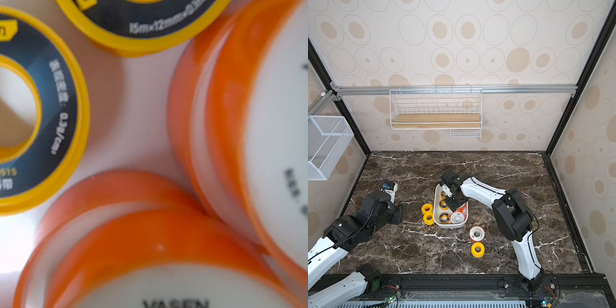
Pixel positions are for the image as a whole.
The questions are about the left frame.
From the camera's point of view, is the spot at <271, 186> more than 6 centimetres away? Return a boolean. True
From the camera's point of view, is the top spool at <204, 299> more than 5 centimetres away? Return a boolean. True
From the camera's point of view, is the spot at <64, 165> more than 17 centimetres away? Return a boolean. False
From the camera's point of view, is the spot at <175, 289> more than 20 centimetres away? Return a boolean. False
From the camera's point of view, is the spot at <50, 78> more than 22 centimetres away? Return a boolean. False
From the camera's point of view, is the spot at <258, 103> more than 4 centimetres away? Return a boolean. True
